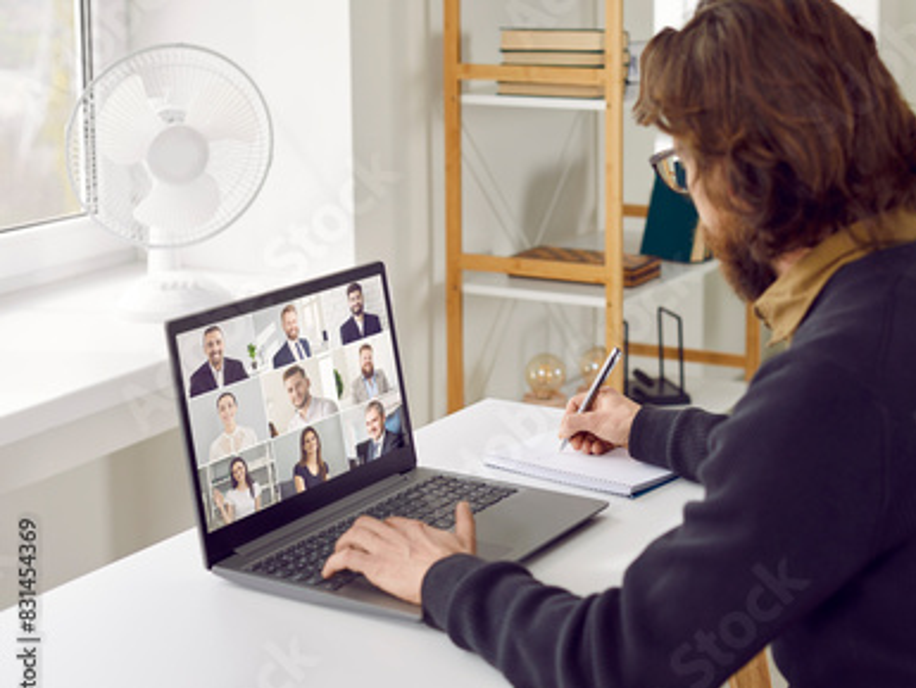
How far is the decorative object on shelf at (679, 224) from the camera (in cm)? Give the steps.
Edges: (657, 175), (657, 259)
Real span ~ 20.0 cm
Span in pixels = 259 - 175 = 84 px
Focal length ~ 1520 px
Depth = focal length * real span / span in pixels = 1520 * 20.0 / 84 = 361.9 cm
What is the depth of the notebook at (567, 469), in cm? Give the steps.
Edges: (497, 449), (662, 485)
Real span ~ 20.3 cm
Span in pixels = sqrt((662 - 497)**2 + (485 - 449)**2) = 169 px
Depth = focal length * real span / span in pixels = 1520 * 20.3 / 169 = 182.6 cm
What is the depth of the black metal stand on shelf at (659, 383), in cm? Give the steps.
Edges: (661, 305), (671, 406)
Real span ~ 24.8 cm
Span in pixels = sqrt((671 - 661)**2 + (406 - 305)**2) = 101 px
Depth = focal length * real span / span in pixels = 1520 * 24.8 / 101 = 373.2 cm
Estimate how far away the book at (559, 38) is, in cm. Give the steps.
Edges: (500, 39), (605, 40)
Real span ~ 21.7 cm
Span in pixels = sqrt((605 - 500)**2 + (40 - 39)**2) = 105 px
Depth = focal length * real span / span in pixels = 1520 * 21.7 / 105 = 314.1 cm
